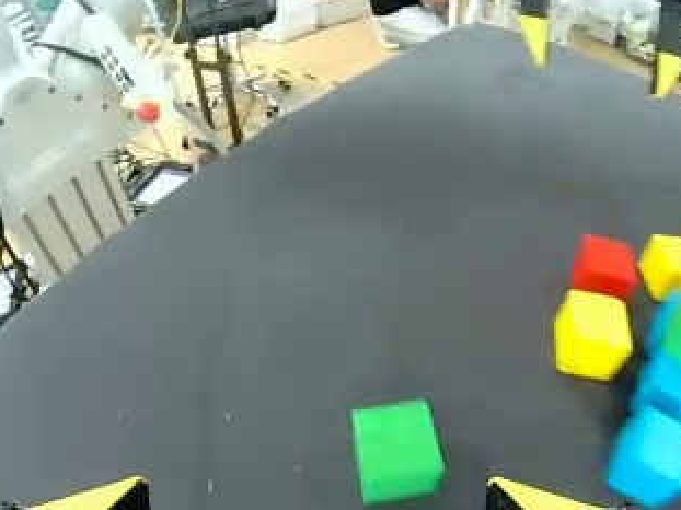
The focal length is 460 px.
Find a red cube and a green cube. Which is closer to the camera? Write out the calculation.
Red cube: pixel (605, 268), depth ≈ 22.1 cm
Green cube: pixel (395, 436), depth ≈ 17.1 cm
Comparison: 17.1 < 22.1
Closer: green cube
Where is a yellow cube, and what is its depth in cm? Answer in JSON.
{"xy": [590, 327], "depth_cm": 19.7}
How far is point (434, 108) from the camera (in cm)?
38.6
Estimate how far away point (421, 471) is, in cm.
16.3
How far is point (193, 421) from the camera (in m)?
0.211
